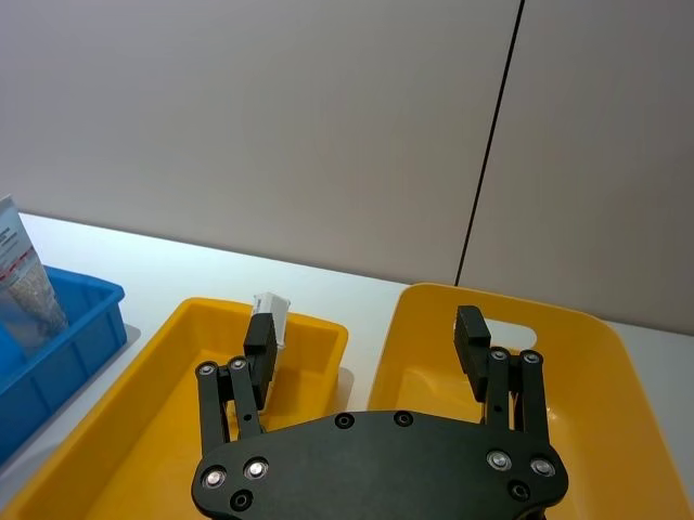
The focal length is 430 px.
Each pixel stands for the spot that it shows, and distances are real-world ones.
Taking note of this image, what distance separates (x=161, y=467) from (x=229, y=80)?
0.41 metres

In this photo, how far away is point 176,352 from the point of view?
1.384ft

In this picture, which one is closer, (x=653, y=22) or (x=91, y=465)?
(x=91, y=465)

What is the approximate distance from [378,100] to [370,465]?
1.398ft

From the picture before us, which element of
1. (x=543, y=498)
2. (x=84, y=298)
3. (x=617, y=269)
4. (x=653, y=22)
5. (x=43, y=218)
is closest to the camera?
(x=543, y=498)

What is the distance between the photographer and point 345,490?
9.9cm

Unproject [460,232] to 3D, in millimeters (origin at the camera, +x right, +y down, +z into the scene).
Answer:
(143, -35, 547)

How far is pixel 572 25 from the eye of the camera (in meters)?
0.39

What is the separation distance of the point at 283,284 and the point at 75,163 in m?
0.35

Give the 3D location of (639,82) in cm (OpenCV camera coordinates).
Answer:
(27.6, -16.8, 40.0)

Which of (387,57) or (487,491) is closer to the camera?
(487,491)

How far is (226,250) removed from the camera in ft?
2.12

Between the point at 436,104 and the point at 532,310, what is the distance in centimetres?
23.5

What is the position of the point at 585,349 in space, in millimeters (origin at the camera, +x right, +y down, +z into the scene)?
(226, 86, 405)

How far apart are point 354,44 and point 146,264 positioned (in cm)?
40.3

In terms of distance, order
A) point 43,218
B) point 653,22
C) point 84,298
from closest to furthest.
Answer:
point 653,22, point 84,298, point 43,218

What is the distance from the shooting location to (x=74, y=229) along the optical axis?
65.9 cm

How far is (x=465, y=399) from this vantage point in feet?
1.48

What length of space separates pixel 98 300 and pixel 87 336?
1.91 inches

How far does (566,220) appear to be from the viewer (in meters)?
0.50

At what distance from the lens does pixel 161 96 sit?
1.702 feet

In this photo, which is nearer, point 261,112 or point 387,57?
point 387,57

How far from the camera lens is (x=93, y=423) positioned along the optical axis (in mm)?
321
